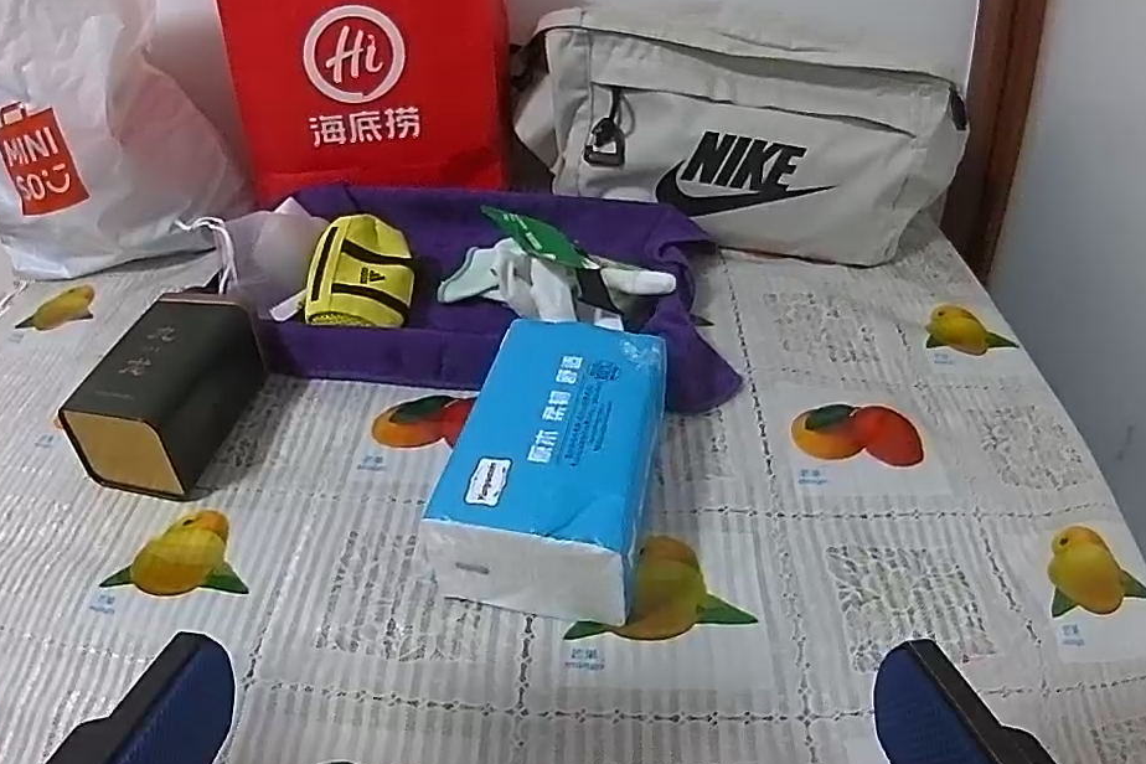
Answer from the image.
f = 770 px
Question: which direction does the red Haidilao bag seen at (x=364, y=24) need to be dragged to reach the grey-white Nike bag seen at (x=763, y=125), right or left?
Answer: Right

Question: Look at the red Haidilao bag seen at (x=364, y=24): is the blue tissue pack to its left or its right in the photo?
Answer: Right

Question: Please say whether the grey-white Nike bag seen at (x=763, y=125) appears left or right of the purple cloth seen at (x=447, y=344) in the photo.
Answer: Right

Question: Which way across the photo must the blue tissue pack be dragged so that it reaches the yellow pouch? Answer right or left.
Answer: Left

